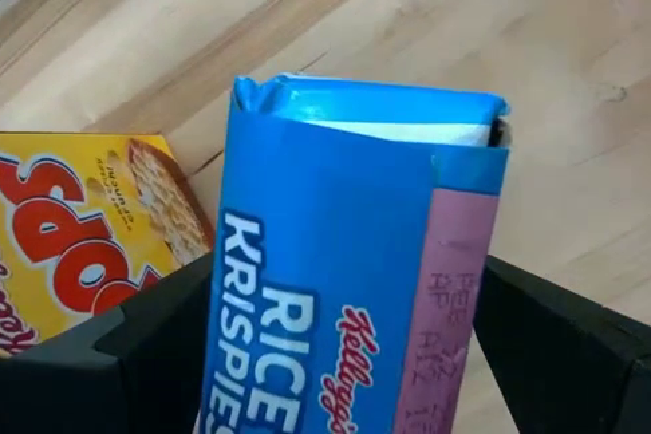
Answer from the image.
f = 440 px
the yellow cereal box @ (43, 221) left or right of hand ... left
